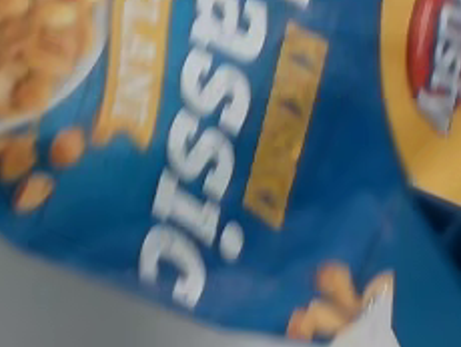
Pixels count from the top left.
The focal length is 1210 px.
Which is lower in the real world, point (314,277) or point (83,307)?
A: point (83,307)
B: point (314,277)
A: point (83,307)
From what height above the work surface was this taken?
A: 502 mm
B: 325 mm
B: 325 mm
